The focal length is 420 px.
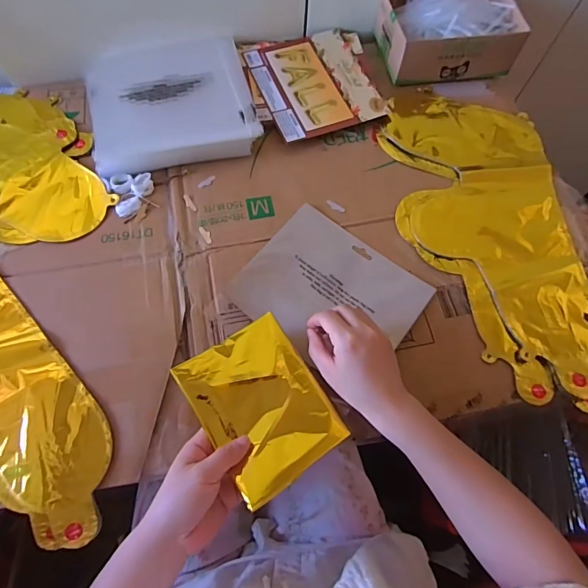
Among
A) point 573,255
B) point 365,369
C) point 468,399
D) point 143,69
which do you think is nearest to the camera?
point 365,369

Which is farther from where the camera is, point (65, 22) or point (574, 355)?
point (65, 22)

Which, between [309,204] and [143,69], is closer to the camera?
[309,204]

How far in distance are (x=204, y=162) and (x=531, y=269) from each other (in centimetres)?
43.4

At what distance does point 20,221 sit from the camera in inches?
20.29

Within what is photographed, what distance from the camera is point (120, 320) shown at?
480 millimetres

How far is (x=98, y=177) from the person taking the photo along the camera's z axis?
53.8 cm

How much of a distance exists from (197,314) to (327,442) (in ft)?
0.661

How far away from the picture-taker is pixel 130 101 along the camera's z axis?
1.880ft

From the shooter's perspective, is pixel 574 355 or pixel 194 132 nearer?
pixel 574 355

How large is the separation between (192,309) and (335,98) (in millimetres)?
367

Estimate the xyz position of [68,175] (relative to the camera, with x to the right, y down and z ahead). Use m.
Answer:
(-0.299, -0.157, 0.540)

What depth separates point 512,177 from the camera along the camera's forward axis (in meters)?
0.569

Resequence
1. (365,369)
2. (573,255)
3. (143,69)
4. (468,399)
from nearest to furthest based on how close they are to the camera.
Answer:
(365,369) < (468,399) < (573,255) < (143,69)

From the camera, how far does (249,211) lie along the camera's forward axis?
536 millimetres

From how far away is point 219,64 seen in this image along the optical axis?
2.010 feet

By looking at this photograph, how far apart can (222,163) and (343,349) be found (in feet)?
1.042

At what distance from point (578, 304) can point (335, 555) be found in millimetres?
400

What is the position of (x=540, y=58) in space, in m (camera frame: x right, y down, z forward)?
(0.447, -0.431, 0.772)

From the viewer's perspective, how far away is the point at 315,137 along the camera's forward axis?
582mm

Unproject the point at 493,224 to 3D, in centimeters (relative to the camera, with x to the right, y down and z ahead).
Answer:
(25.1, -8.9, 53.8)

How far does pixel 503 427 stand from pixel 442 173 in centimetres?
40.5

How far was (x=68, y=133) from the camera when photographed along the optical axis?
22.25 inches
